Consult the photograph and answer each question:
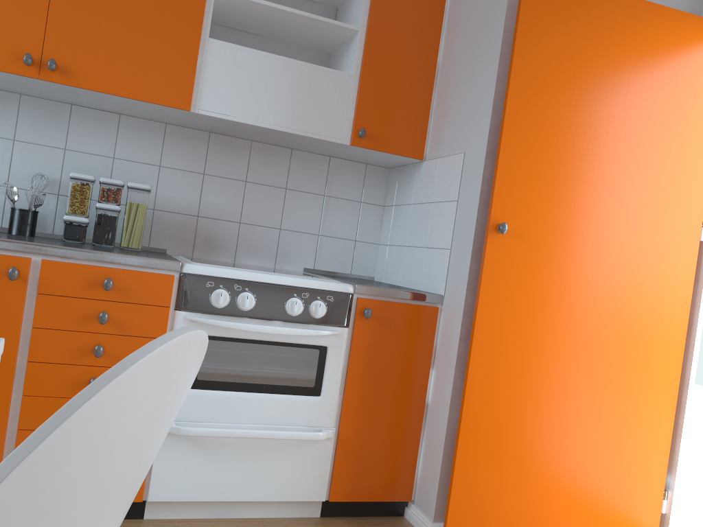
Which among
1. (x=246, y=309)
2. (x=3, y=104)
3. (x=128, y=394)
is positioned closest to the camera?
(x=128, y=394)

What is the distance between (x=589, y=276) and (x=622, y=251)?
16 centimetres

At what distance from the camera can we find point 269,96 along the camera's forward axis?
238 centimetres

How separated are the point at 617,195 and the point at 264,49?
5.25 feet

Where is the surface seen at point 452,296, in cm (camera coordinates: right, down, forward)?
(44, 15, 226)

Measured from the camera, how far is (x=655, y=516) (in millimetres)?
2285

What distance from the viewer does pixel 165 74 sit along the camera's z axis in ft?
7.34

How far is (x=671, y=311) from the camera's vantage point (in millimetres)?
2270

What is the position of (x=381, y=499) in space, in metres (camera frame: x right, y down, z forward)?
(0.18, 0.90, 2.26)

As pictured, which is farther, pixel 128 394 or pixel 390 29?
pixel 390 29

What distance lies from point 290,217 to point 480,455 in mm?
1315

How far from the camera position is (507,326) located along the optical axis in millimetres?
2103

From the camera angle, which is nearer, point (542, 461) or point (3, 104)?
point (542, 461)

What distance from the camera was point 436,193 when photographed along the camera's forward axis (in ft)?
8.11

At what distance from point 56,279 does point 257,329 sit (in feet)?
2.09

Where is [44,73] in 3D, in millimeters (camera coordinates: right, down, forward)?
(-999, -635, 2104)

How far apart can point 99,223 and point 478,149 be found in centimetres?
145

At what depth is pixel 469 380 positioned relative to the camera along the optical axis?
81.6 inches

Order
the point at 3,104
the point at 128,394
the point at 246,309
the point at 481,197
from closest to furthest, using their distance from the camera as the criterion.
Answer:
the point at 128,394 < the point at 246,309 < the point at 481,197 < the point at 3,104

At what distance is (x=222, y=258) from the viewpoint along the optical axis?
2698 mm

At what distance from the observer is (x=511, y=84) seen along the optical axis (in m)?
2.07

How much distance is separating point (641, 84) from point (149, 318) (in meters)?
1.91

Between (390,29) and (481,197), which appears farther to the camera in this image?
(390,29)
